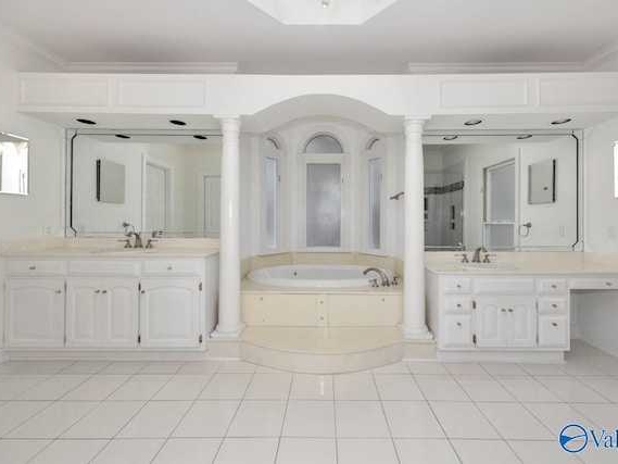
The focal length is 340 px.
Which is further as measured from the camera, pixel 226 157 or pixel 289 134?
pixel 289 134

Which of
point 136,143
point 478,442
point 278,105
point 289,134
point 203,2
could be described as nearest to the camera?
point 478,442

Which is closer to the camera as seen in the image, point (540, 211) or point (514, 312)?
point (514, 312)

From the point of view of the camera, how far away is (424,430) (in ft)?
6.13

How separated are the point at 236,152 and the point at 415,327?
2103 mm

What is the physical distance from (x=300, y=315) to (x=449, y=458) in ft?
5.52

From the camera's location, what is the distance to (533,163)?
324 centimetres

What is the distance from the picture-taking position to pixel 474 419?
1961mm

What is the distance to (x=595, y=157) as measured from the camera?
3020mm

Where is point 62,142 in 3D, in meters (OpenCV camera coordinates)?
(-2.33, -0.85, 3.36)

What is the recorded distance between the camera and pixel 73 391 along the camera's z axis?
2391mm

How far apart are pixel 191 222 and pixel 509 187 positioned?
125 inches

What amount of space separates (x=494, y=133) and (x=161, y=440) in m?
3.62

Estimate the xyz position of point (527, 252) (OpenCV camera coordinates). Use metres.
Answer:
(2.12, 0.20, 3.23)

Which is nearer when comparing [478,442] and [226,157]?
[478,442]

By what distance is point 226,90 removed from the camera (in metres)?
2.78

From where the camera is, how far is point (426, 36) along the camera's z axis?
8.82ft

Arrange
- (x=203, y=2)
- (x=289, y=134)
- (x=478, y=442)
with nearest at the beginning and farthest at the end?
(x=478, y=442) → (x=203, y=2) → (x=289, y=134)

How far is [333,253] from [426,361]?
1.91 metres

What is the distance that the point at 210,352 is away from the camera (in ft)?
9.46

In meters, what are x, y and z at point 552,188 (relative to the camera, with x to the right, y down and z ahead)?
(2.34, -0.42, 3.19)

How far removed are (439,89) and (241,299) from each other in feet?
8.04

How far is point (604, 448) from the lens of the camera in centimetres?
170
